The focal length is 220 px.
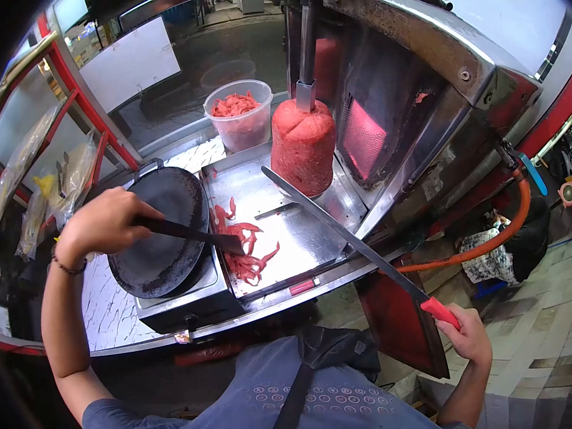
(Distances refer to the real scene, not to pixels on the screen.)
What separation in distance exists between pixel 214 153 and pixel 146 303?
1.750 ft

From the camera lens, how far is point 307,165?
0.365m

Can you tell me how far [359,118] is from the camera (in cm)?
39.9

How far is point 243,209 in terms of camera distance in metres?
0.597

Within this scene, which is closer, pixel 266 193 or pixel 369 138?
pixel 369 138

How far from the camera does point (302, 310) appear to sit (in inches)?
53.49

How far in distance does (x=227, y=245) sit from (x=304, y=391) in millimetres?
364

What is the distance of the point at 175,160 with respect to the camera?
0.749 m

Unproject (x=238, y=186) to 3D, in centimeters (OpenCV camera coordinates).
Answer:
(-14.1, -8.1, 63.6)

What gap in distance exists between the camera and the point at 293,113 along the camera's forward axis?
0.313 m

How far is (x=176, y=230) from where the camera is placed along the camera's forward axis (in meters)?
0.395

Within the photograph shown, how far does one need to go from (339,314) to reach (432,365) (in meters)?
0.966

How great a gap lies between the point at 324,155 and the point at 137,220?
13.13 inches

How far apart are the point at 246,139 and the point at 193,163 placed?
0.225 m

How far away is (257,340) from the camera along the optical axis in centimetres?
112.7

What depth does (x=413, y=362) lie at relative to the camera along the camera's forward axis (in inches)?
23.14

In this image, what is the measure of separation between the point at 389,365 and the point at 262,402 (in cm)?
149.9

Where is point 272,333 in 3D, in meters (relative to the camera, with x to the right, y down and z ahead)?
(-0.095, 0.728, 1.206)

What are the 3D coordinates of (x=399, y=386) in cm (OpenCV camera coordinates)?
(83.1, 131.2, 111.4)
